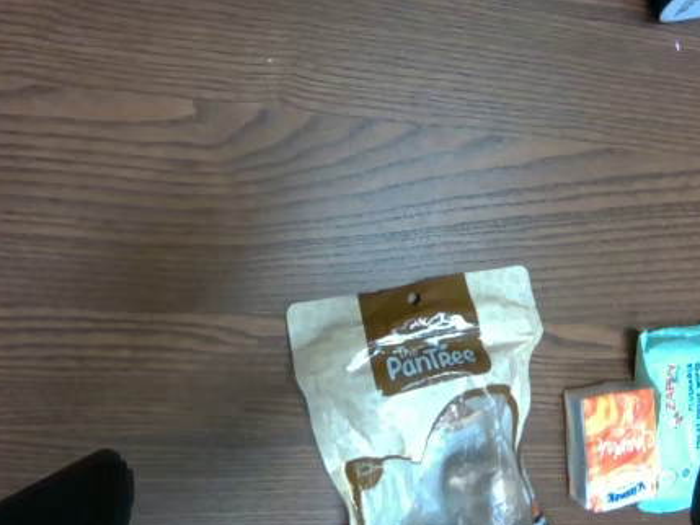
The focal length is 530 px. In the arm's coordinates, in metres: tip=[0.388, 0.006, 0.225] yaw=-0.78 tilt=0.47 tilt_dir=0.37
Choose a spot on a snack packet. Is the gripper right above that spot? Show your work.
Snack packet: at (410, 351)
Where the gripper would land: (325, 339)
Offset right in the picture ≈ 0.048 m
Offset up in the picture ≈ -0.006 m
Picture right, in the arm's axes = (cos(yaw), sin(yaw)) = (cos(-0.78), sin(-0.78)) = (0.711, -0.703)
Picture up, in the arm's axes = (-sin(yaw), cos(yaw)) = (0.703, 0.711)
Move = offset right * picture right + offset up * picture up = 0.048 * (0.711, -0.703) + (-0.006) * (0.703, 0.711) = (0.030, -0.038) m
Goal = tip + move = (0.388, 0.006) + (0.030, -0.038) = (0.418, -0.032) m
Distance to move = sqrt(0.030^2 + (-0.038)^2) = 0.048 m
Lined up (within 0.02 m)? 0.048 >= 0.02, so no
